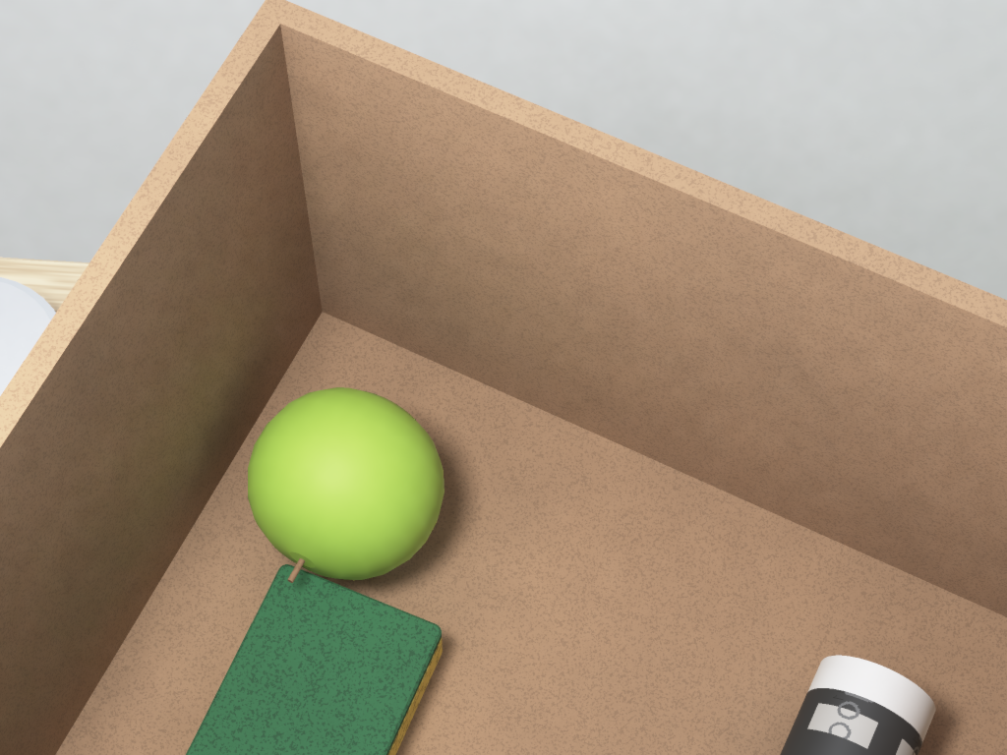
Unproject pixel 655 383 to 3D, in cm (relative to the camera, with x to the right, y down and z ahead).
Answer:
(6.2, 0.3, 81.7)

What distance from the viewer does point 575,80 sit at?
1340 millimetres

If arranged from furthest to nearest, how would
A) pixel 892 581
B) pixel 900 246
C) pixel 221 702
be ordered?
1. pixel 900 246
2. pixel 892 581
3. pixel 221 702

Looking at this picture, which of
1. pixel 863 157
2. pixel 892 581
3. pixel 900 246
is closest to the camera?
pixel 892 581

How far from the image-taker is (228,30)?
1315 millimetres

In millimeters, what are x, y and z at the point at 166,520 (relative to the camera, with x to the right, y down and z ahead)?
(-138, 59, 826)

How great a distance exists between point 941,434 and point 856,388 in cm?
3.6

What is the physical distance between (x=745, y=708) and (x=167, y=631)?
242mm

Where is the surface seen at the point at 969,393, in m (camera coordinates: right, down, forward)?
(0.164, 0.006, 0.710)

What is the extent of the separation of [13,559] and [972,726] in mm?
394

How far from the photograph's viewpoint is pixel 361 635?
0.81 m

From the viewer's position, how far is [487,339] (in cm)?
85.4

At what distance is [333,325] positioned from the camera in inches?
35.67

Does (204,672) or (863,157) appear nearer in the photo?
(204,672)

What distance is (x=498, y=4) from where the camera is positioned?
1271mm

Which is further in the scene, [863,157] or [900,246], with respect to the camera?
[900,246]

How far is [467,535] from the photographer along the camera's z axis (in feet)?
2.83

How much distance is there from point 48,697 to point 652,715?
9.54 inches

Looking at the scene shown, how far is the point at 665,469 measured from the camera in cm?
87.7

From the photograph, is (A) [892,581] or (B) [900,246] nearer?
(A) [892,581]

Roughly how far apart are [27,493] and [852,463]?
0.32 m

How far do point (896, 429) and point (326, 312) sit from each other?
277mm

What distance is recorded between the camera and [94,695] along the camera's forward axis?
0.83m
